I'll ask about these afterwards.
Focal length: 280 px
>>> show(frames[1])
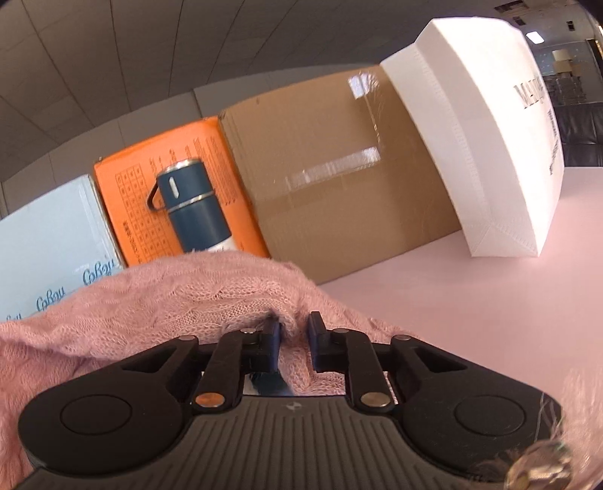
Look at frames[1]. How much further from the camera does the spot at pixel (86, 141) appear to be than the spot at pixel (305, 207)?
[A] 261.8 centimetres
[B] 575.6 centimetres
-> A
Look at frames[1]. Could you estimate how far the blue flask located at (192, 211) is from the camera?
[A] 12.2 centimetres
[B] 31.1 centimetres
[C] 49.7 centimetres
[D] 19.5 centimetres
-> B
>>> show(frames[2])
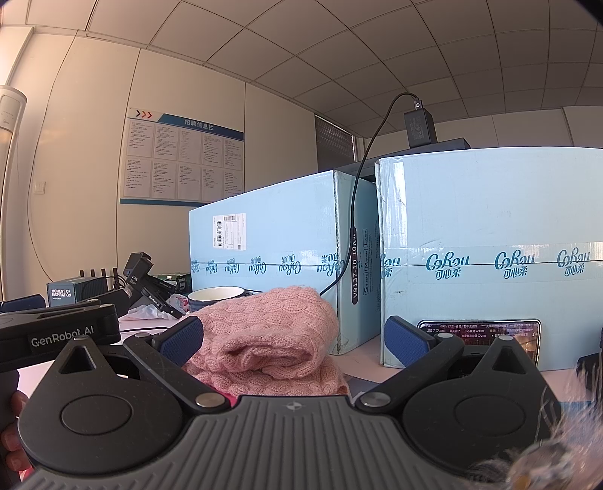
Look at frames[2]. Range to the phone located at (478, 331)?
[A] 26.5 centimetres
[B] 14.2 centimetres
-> A
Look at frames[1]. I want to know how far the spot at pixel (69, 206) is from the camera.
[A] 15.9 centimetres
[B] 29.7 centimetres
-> B
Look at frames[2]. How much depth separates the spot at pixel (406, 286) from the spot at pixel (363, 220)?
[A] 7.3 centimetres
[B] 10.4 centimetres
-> B
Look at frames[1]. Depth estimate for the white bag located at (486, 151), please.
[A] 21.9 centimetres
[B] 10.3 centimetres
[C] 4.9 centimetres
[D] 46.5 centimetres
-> A
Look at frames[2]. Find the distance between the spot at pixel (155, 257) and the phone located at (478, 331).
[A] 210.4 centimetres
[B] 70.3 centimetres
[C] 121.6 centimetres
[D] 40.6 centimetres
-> A
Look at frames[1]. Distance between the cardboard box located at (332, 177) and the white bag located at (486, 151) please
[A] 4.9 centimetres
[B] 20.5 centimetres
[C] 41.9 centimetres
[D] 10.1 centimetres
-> B
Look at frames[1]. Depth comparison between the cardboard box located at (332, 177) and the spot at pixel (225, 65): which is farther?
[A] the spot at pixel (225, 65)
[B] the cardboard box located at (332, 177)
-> A
